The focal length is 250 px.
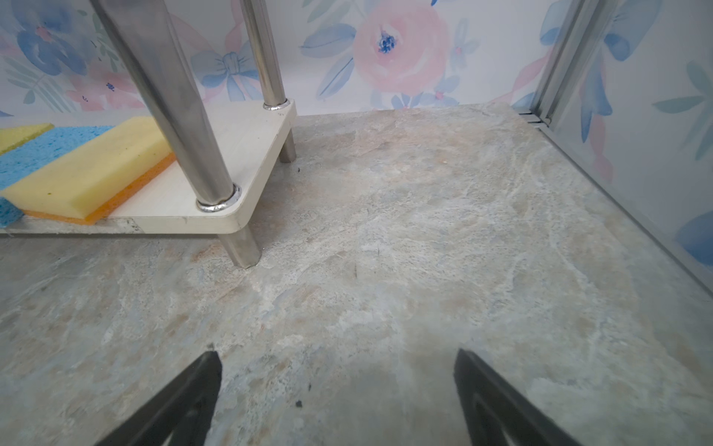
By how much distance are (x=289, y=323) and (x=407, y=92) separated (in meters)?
0.397

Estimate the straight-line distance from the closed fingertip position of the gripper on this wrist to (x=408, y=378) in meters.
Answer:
0.080

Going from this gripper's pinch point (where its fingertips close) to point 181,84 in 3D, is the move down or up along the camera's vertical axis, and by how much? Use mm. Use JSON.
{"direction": "up", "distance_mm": 117}

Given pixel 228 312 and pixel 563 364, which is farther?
pixel 228 312

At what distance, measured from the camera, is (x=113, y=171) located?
17.4cm

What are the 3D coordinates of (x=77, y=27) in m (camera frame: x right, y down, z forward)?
(-0.417, -0.296, 0.400)

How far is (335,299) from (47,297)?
0.251m

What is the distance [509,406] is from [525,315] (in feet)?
0.437

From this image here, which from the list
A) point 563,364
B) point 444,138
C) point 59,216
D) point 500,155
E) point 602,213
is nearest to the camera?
point 563,364

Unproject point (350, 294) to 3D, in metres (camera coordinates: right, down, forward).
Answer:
(0.010, 0.051, 0.191)

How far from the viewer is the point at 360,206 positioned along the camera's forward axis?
10.18 inches

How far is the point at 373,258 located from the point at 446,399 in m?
0.102

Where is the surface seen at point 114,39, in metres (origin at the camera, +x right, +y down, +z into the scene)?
(-0.095, -0.074, 0.107)

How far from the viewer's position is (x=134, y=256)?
0.239 m

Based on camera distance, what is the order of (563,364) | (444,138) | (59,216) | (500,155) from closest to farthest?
(563,364), (59,216), (500,155), (444,138)

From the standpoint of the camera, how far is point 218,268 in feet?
0.720

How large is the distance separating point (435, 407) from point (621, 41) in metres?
0.453

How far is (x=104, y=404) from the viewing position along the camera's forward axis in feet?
0.509

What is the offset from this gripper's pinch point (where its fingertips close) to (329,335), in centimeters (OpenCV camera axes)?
(-0.4, 2.2, 7.8)

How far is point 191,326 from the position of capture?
7.29 inches

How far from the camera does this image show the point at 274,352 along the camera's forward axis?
167 mm

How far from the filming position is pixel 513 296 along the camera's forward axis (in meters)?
0.178

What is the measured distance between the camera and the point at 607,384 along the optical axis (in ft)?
0.459

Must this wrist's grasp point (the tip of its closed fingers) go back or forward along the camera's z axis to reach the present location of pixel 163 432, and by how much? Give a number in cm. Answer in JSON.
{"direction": "back", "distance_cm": 3.0}

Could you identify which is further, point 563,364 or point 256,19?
point 256,19

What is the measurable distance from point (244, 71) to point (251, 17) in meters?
0.215
